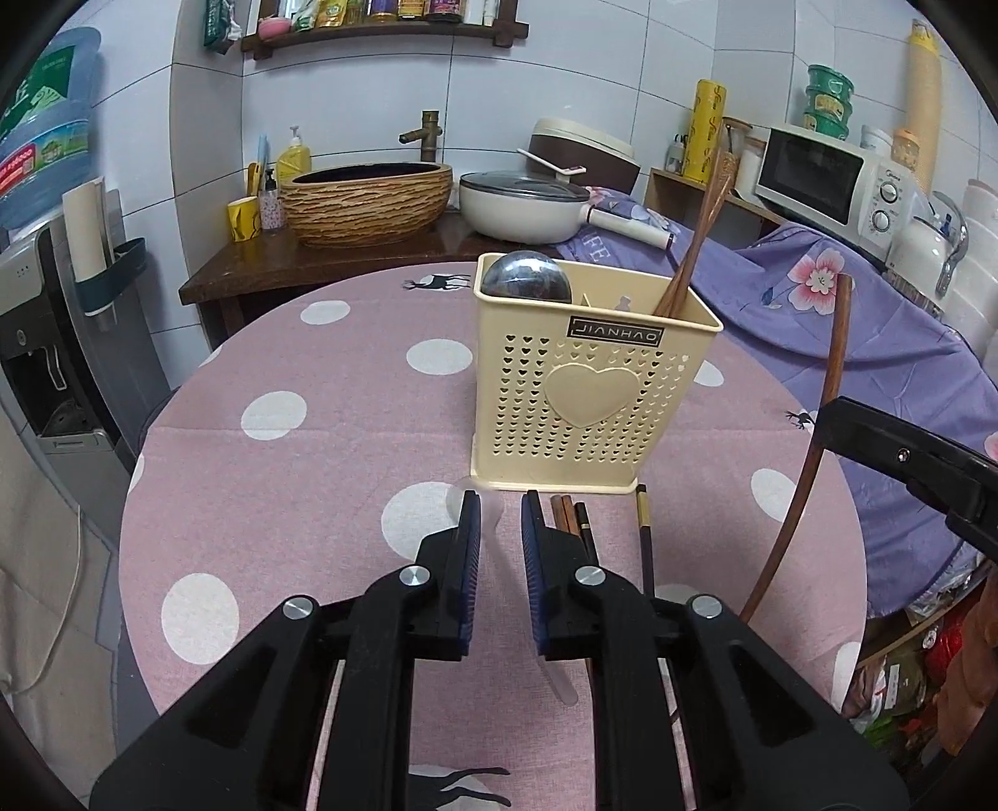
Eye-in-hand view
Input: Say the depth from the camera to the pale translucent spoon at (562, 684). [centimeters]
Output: 17.5 centimeters
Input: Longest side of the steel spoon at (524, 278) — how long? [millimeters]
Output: 43 millimeters
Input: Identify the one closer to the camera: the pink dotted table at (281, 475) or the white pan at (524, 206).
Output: the pink dotted table
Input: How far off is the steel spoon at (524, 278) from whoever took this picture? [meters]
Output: 0.187 meters
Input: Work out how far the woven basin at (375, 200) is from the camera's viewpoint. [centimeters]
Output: 59.6 centimeters
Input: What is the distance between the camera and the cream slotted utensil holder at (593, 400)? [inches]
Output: 8.8 inches
